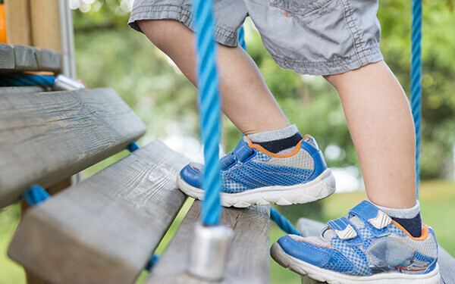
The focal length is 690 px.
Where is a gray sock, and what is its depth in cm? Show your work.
Position in the image: (277, 139)
Edges: (251, 140), (302, 138)
Size in the image = √((302 − 251)² + (140 − 138)²) = 51 px
Actual size ≈ 6.0 cm
Depth = focal length × actual size / size in the image = 690 × 6.0 / 51 = 81.2 cm
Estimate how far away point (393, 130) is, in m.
0.746
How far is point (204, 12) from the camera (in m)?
0.586
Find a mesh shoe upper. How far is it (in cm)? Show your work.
Position in the image: (365, 244)
Edges: (277, 241), (437, 248)
Size in the image = √((437 − 277)² + (248 − 241)²) = 160 px
Actual size ≈ 17.5 cm
Depth = focal length × actual size / size in the image = 690 × 17.5 / 160 = 75.5 cm
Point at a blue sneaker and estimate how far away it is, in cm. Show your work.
Position in the image: (265, 176)
Edges: (177, 181), (331, 172)
Size in the image = √((331 − 177)² + (181 − 172)²) = 154 px
Actual size ≈ 18.0 cm
Depth = focal length × actual size / size in the image = 690 × 18.0 / 154 = 80.6 cm
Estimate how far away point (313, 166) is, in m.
0.812
